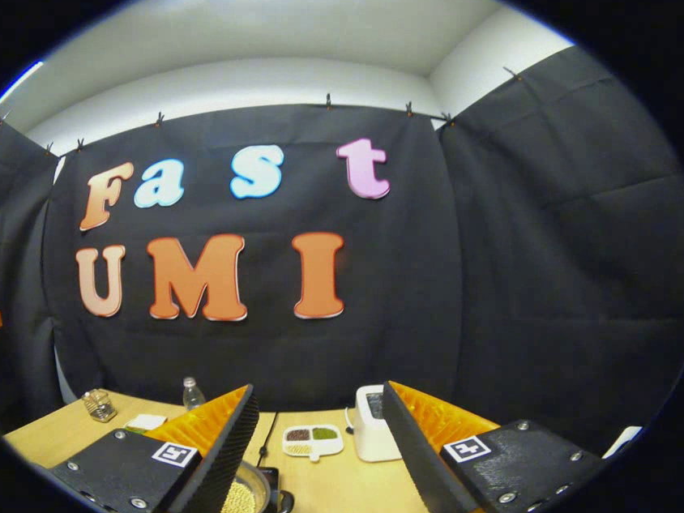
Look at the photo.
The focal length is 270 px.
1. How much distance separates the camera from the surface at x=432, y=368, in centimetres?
88.6 cm
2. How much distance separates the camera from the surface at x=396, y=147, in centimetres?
102.6 cm
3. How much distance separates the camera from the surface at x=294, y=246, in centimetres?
85.3 cm
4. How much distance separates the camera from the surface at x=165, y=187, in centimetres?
79.6 cm
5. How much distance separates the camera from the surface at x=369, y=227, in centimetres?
92.4 cm
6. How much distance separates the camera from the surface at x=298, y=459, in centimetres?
44.5 cm
